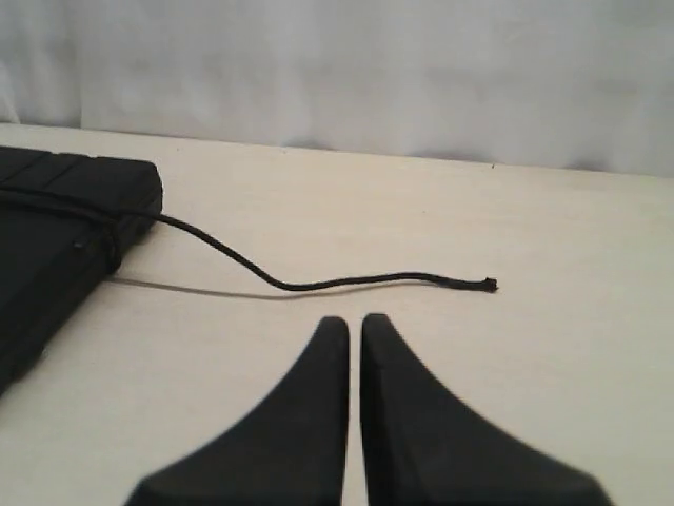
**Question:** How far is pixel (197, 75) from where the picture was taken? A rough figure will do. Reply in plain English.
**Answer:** Pixel (197, 75) appears at a camera distance of 0.70 metres.

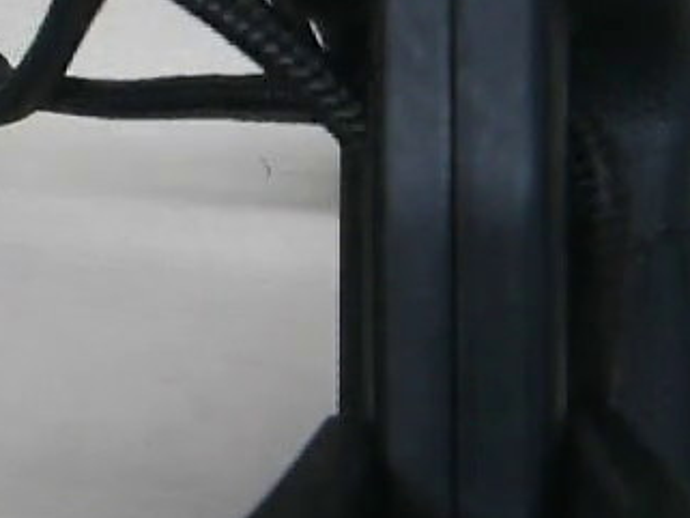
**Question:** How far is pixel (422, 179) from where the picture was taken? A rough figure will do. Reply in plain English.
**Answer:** Pixel (422, 179) appears at a camera distance of 0.11 metres.

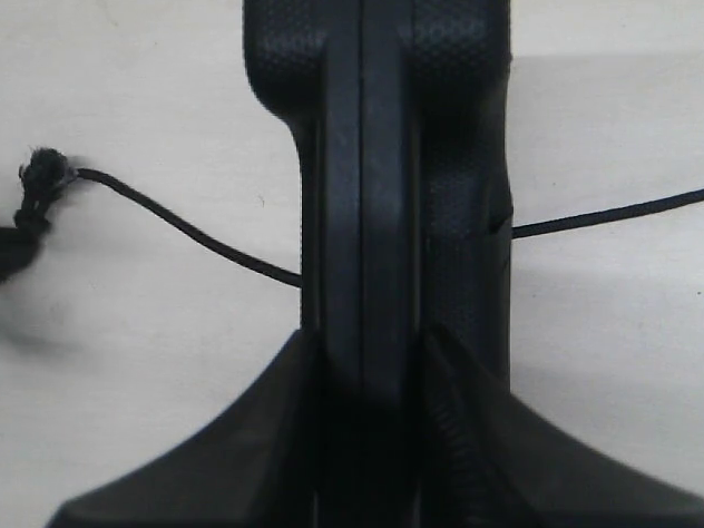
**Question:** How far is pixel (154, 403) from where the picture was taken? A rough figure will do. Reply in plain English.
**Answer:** Pixel (154, 403) appears at a camera distance of 0.37 metres.

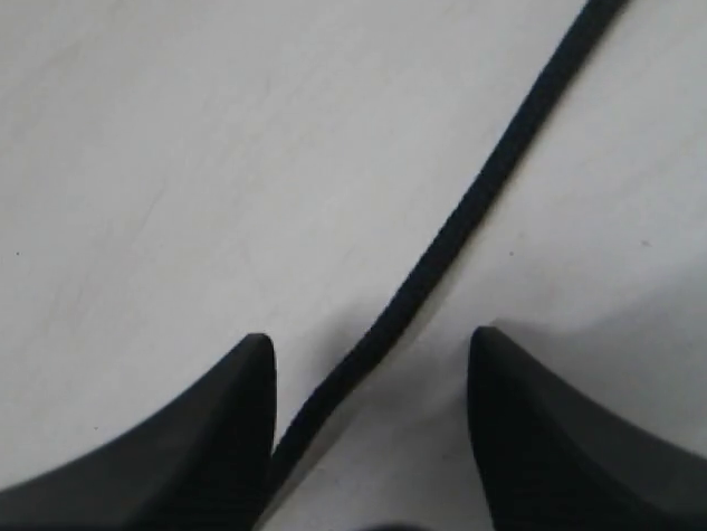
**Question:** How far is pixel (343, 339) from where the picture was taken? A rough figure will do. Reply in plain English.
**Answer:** Pixel (343, 339) appears at a camera distance of 0.14 metres.

